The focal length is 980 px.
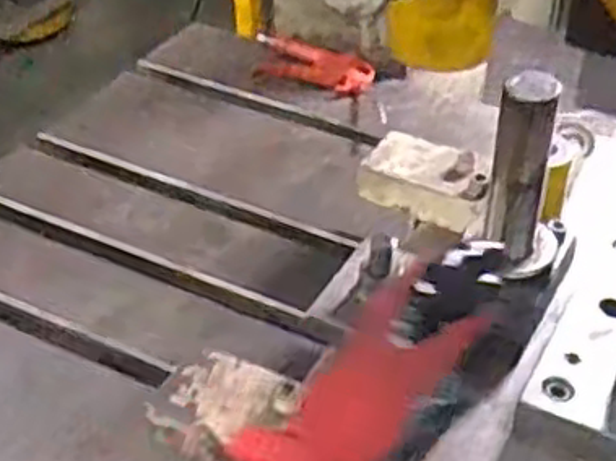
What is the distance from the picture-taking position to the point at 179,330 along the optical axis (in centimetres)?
83.3

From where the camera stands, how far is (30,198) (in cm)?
96.9

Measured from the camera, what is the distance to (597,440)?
591mm

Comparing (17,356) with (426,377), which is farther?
(17,356)

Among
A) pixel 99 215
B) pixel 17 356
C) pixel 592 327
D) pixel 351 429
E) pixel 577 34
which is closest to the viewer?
pixel 351 429

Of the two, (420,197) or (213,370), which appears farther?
(420,197)

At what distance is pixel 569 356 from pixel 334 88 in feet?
1.917

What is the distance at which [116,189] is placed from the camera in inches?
39.61

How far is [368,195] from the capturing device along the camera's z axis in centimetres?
90.0

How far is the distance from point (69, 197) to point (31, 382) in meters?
0.215

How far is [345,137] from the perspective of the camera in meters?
1.091

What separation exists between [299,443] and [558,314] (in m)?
0.349

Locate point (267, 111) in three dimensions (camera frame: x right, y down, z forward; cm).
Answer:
(-4.5, -13.5, 112.4)

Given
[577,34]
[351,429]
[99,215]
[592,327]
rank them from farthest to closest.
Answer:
1. [99,215]
2. [592,327]
3. [577,34]
4. [351,429]

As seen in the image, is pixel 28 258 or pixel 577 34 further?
pixel 28 258

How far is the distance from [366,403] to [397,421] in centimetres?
1.4

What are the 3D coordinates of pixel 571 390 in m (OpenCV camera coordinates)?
(0.169, 0.103, 0.618)

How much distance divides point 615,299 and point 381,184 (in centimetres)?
27.5

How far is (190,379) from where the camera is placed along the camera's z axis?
2.253 feet

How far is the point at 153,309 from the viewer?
854 millimetres

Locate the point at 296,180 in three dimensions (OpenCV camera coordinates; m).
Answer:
(-0.011, -0.052, 1.044)

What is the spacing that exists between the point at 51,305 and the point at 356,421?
1.789 ft

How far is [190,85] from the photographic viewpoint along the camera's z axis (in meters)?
1.159
